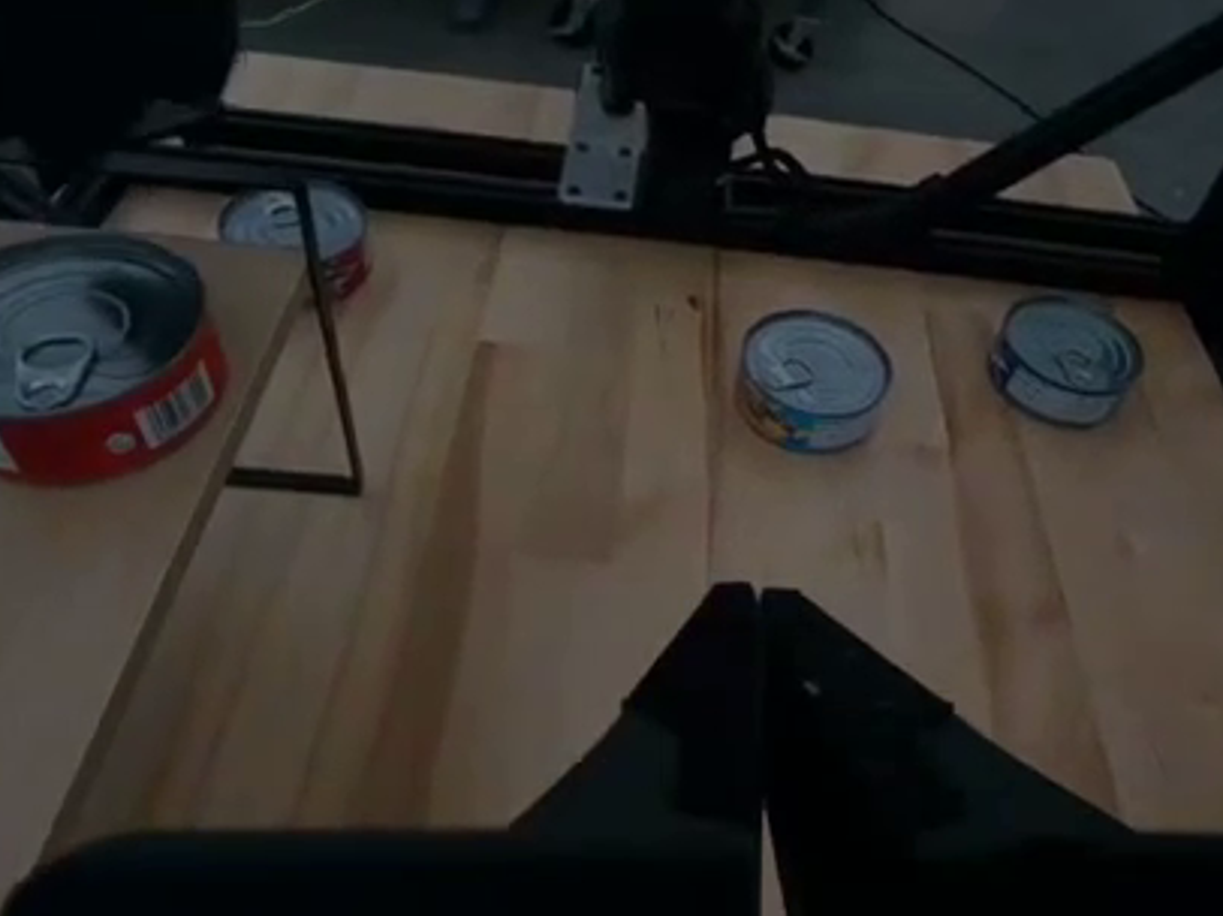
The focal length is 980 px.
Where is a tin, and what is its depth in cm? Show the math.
Location: (814, 369)
Endpoints: (739, 381), (890, 381)
Span in the image = 890 − 739 = 151 px
True span ≈ 8.6 cm
Distance from the camera = focal length × true span ÷ span in the image = 980 × 8.6 ÷ 151 = 55.8 cm
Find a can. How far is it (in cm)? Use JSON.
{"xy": [58, 341], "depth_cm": 29.6}
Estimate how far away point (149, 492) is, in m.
0.299
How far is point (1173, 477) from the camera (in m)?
0.566
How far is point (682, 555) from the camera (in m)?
0.489
